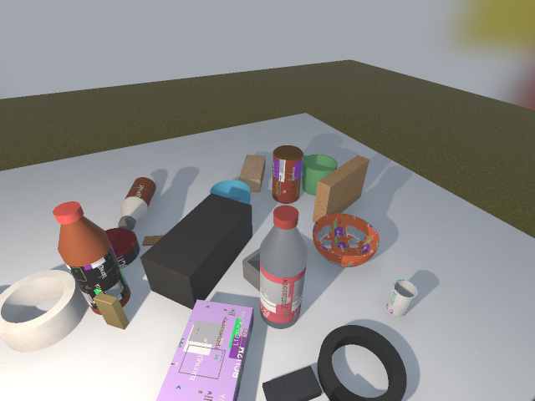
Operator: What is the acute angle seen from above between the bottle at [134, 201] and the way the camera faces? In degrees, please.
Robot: 5
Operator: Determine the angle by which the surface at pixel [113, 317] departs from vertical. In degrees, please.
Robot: 0
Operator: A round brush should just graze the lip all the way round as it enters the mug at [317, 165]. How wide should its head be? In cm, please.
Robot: 7.5
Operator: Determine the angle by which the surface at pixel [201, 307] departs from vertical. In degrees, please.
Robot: 90
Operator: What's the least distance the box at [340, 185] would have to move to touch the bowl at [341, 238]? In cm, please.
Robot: 1.5
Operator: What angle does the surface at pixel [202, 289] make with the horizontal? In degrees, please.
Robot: 90
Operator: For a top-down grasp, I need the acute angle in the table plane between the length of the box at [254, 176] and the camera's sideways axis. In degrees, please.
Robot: 85
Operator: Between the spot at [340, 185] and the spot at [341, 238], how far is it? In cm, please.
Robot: 10.7
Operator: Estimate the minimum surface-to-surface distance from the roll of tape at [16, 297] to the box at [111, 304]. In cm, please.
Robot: 4.2
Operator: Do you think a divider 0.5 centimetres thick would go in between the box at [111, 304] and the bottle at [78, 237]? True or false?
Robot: true
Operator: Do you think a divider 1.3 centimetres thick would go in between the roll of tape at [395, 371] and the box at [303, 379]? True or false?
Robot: false
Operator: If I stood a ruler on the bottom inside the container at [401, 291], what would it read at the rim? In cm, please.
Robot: 4.1
